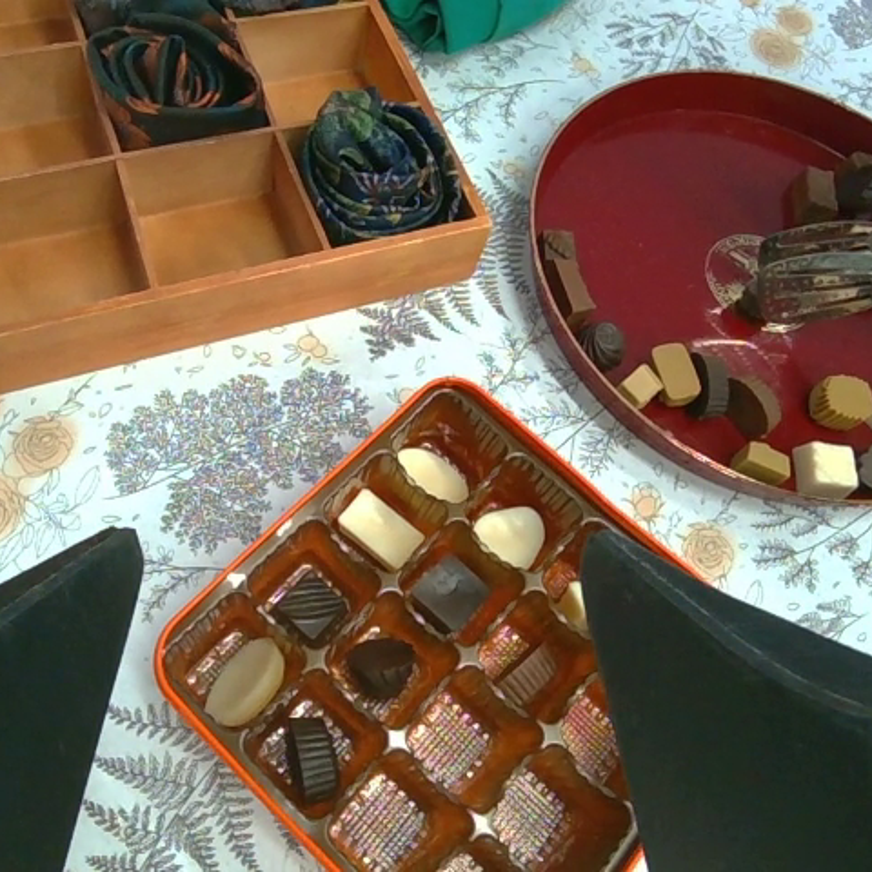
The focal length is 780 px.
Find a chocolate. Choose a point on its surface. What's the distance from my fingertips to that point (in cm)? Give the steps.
Where the fingertips would meet: pixel (361, 543), depth ~ 14.9 cm
Chocolate: pixel (382, 658), depth ~ 33.0 cm
Forward = object depth - fingertip depth = 33.0 - 14.9 = 18.1 cm
Right of the fingertips ~ 0.6 cm
Down from the fingertips ~ 7.2 cm
Distance = sqrt(forward**2 + right**2 + down**2) = sqrt(18.1**2 + 0.6**2 + 7.2**2) = 19.5 cm
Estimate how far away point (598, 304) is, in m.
0.443
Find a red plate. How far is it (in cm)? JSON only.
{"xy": [671, 164], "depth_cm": 49.9}
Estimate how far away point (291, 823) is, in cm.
27.0
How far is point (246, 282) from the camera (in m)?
0.372
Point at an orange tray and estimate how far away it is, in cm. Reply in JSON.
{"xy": [484, 780], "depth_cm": 32.5}
